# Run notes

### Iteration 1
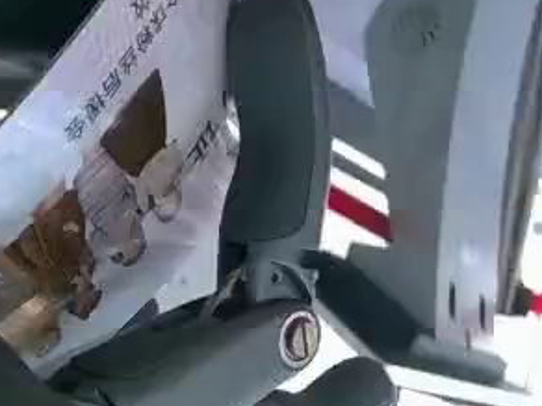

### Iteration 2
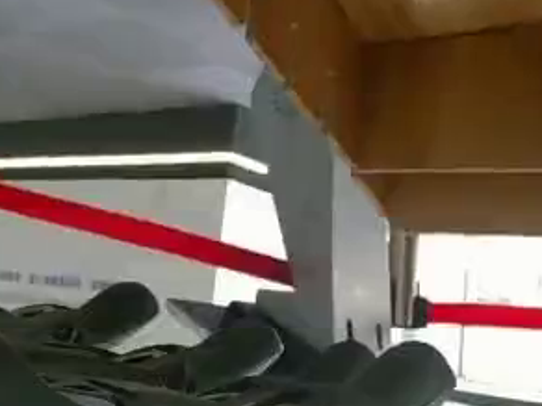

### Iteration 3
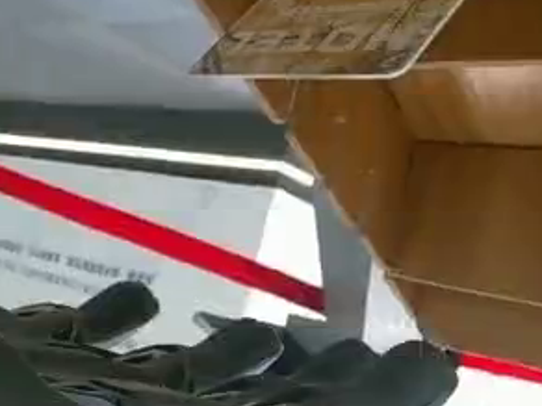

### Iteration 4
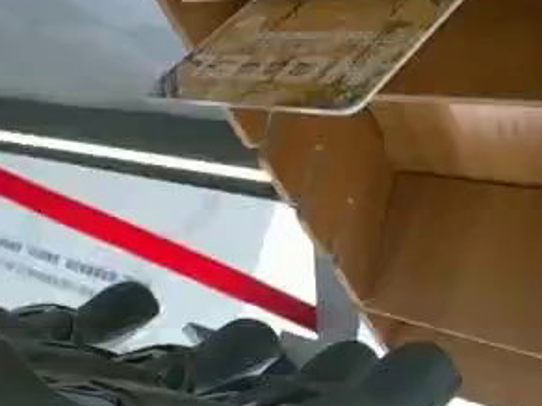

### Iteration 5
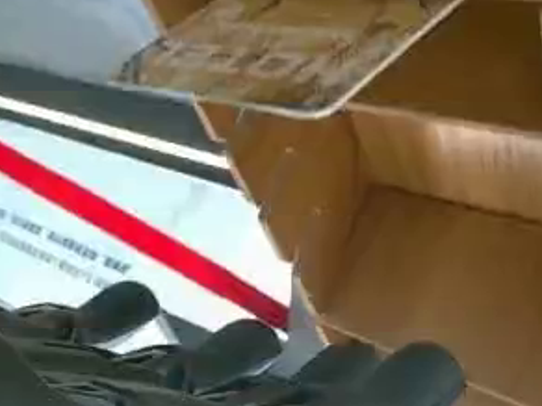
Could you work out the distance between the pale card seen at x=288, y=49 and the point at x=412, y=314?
0.136 metres
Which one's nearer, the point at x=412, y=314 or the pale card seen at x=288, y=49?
the pale card seen at x=288, y=49
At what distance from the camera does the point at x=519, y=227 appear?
0.244 metres
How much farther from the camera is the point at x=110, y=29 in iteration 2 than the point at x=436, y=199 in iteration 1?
1.498 metres
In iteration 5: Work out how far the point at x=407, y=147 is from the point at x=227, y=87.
0.133 metres
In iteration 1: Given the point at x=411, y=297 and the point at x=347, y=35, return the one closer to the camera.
the point at x=411, y=297
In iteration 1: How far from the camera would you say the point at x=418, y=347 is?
1.097 metres
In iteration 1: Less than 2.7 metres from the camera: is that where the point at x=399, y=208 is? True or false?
true
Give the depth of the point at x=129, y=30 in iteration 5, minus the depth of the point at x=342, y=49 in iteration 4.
2.829 metres
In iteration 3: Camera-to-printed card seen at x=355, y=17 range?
0.157 metres
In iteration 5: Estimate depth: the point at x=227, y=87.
0.130 metres
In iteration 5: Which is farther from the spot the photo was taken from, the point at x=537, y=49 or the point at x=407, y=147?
the point at x=407, y=147
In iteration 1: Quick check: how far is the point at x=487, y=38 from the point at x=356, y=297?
0.456 metres
